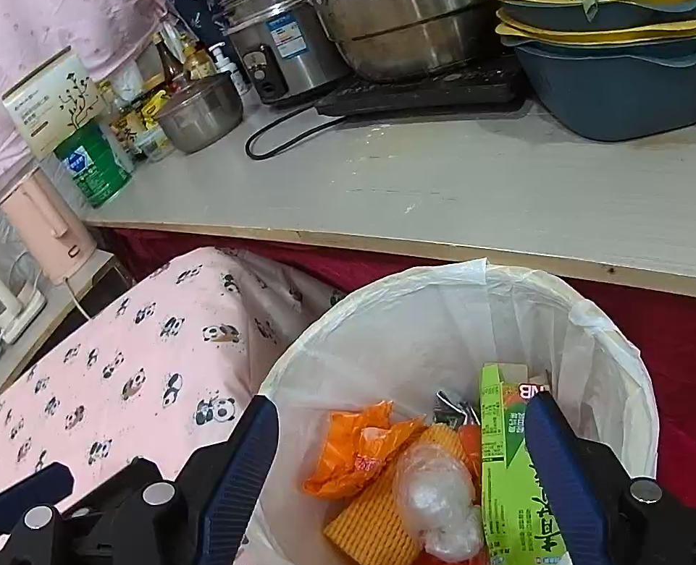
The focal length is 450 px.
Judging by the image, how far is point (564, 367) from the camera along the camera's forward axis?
0.919 feet

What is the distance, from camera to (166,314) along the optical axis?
1.528 ft

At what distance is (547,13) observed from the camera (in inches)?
10.84

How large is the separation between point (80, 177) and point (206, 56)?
467 mm

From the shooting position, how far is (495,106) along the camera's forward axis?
0.45 meters

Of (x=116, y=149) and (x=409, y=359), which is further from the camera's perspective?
(x=116, y=149)

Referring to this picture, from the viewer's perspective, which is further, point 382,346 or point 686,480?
point 686,480

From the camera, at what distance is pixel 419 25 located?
0.44 m

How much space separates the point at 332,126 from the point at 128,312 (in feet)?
1.22

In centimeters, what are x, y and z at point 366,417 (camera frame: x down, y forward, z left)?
(9.6, 31.0, -1.2)

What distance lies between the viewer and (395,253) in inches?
14.25

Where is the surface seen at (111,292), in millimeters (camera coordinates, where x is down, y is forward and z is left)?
(19, 841, 492)

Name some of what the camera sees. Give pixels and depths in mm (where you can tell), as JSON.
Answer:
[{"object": "orange wrapper", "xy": [358, 448], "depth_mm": 293}, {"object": "counter", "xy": [508, 195], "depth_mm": 337}, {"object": "white bag", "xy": [608, 354], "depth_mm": 218}, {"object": "clear crumpled plastic wad", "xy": [439, 499]}, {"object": "green carton", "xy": [510, 491], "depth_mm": 256}]

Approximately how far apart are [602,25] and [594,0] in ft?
0.08

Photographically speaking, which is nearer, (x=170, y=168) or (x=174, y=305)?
(x=174, y=305)

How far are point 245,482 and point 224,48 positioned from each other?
1285 millimetres

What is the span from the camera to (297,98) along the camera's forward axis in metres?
0.75

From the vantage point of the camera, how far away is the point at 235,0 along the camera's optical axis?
26.42 inches
